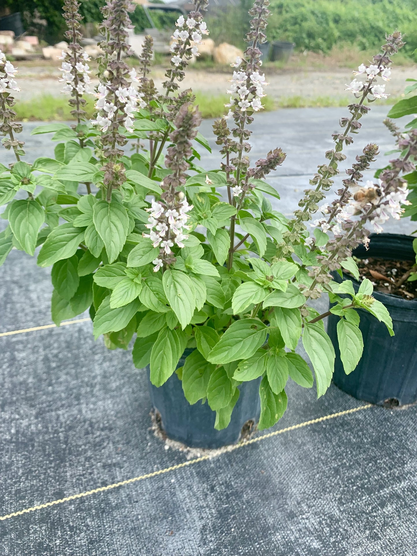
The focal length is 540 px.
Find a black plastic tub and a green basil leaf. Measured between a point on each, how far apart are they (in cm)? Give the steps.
Black plastic tub: at (201, 413), depth: about 73.5 cm
Green basil leaf: at (319, 355), depth: about 58.4 cm
Difference across the image: about 16.5 cm
Depth difference = 73.5 - 58.4 = 15.1 cm
Distance = sqrt(difference across the image^2 + depth difference^2) = sqrt(16.5^2 + 15.1^2) = 22.4 cm
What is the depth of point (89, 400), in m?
0.846
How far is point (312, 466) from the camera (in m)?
0.759
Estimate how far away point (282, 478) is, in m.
0.742
